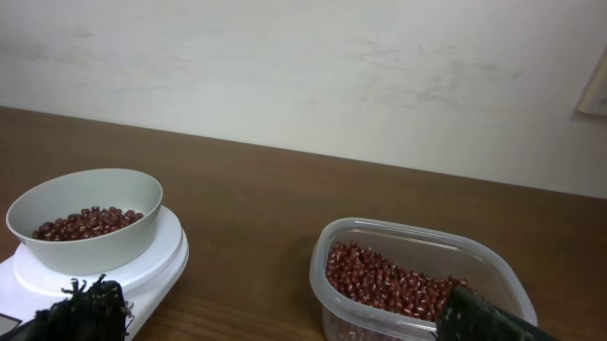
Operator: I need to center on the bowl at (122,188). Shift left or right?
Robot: Looks like left.
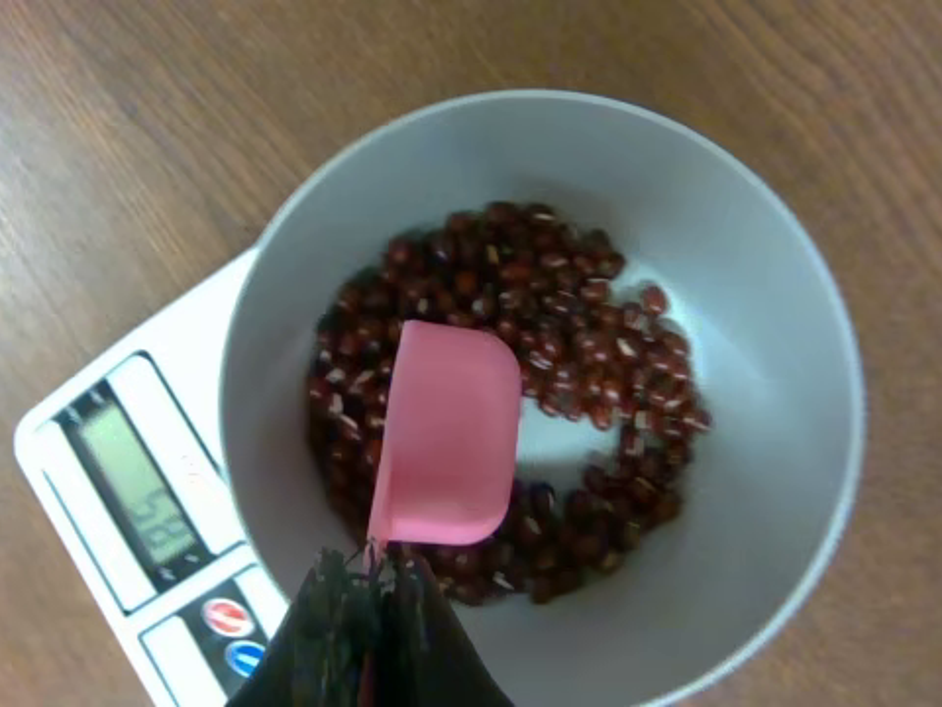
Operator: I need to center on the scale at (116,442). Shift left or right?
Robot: Looks like left.
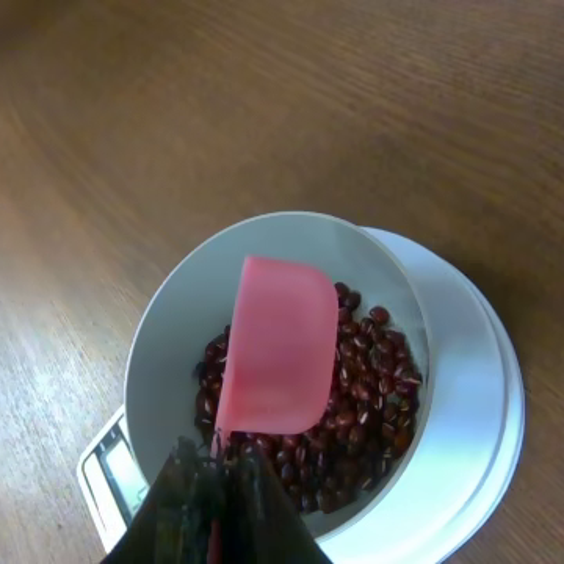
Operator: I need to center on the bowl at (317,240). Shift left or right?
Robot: Looks like right.
